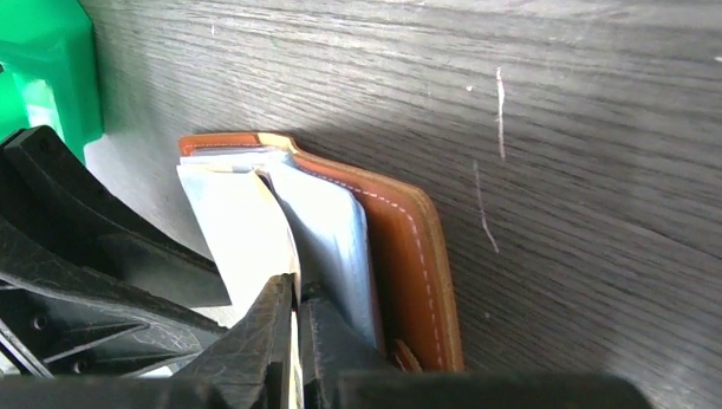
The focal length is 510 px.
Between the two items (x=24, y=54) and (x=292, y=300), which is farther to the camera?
(x=24, y=54)

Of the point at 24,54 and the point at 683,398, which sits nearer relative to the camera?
the point at 683,398

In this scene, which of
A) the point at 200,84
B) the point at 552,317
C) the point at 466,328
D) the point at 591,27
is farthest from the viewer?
the point at 200,84

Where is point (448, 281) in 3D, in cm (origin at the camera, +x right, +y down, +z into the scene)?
(2.0, 1.8, 12.3)

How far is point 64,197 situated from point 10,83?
0.169 m

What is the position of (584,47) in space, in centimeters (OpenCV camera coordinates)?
(3.3, -2.3, 8.1)

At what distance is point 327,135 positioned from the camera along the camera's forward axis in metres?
0.139

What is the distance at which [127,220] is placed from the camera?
0.226m

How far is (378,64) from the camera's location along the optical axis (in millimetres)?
114

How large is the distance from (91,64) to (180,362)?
0.559 feet

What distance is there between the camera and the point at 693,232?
3.15 inches

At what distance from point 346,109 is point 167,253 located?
0.137 metres

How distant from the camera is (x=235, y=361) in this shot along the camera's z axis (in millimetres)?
82

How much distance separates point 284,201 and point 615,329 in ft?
0.293

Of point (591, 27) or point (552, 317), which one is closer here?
point (591, 27)

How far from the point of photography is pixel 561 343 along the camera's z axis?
107mm

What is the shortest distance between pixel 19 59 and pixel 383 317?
0.694 ft

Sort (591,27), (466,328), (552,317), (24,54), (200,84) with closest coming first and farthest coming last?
(591,27) → (552,317) → (466,328) → (200,84) → (24,54)

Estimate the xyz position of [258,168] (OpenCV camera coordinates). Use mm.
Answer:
(-32, -11, 158)

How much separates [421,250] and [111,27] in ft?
0.647

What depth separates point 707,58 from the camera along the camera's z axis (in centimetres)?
7.0

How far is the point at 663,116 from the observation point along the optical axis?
0.252 ft

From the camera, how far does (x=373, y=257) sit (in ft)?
0.439
